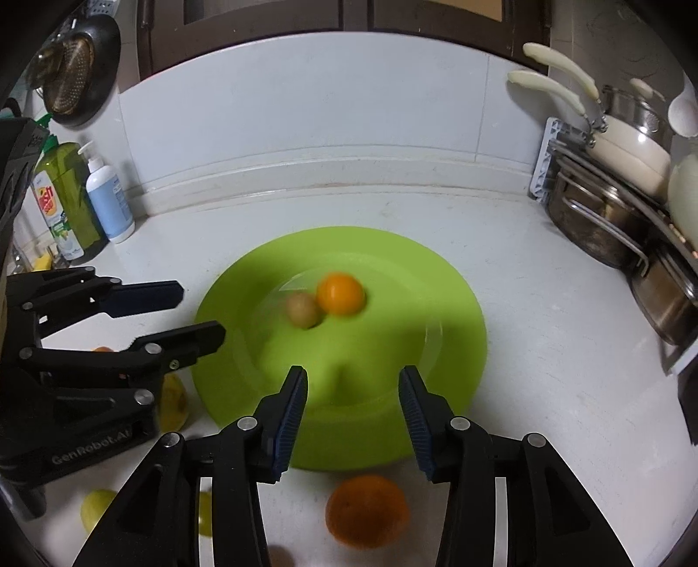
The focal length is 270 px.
the brown fruit located at (304, 309) width (real) - 1.0 inches
sensor-to-orange located at (367, 510) distance - 3.6 inches
dist the brown fruit located at (304, 309) to the orange located at (367, 510) - 5.4 inches
measured depth of the brown fruit located at (304, 309) - 7.5 inches
